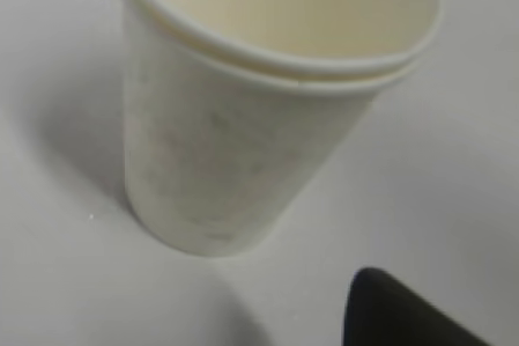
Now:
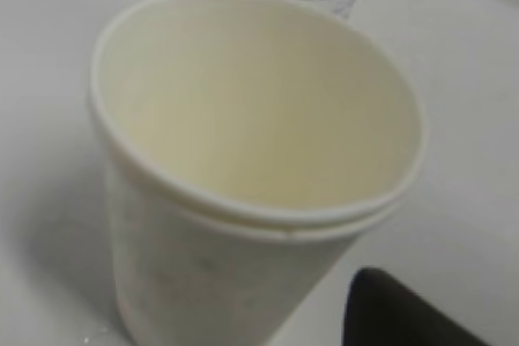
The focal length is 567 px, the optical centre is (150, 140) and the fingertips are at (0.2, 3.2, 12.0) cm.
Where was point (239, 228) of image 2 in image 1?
[257, 76]
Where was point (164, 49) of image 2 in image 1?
out of view
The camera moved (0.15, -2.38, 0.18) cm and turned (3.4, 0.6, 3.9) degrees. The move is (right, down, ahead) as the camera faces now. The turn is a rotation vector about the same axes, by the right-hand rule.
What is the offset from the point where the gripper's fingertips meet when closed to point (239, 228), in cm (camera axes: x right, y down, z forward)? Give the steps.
In image 1: (257, 76)
Lens distortion: small
Without the rotation = (257, 76) rotated by (-3.4, -0.6, -3.9) degrees = (247, 103)
Disparity in y = 103 - 228 = -125 px
Pixels from centre = 103 - 140 = -37 px
Depth = (focal length × move down - pixels from centre × move ahead) / disparity = (567 × (-2.38) - (-37) × 0.18) / (-125) = (-1349.46 - (-6.66)) / (-125) = -1342.8 / (-125) = 10.7 cm
Right of the camera = (x - centre x) × depth / focal length = (239 - 150) × 10.7 / 567 = 1.7 cm
Down from the camera = (y - centre y) × depth / focal length = (228 - 140) × 10.7 / 567 = 1.7 cm
From the fingertips = (right, down, depth) - fingertips = (1.7, 1.7, 10.7) - (0.2, 3.2, 12.0) = (1.5, -1.5, -1.3) cm
Is that point where the fingertips would close? no
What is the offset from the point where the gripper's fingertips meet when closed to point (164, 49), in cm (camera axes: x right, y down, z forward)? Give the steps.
In image 1: out of view, so can't triangulate
Depth ≈ 14.5 cm
Right of the camera = (x - centre x) × depth / focal length = (164 - 150) × 14.5 / 567 = 0.4 cm
Down from the camera = (y - centre y) × depth / focal length = (49 - 140) × 14.5 / 567 = -2.3 cm
From the fingertips = (right, down, depth) - fingertips = (0.4, -2.3, 14.5) - (0.2, 3.2, 12.0) = (0.2, -5.5, 2.5) cm
Is that point where the fingertips would close? no
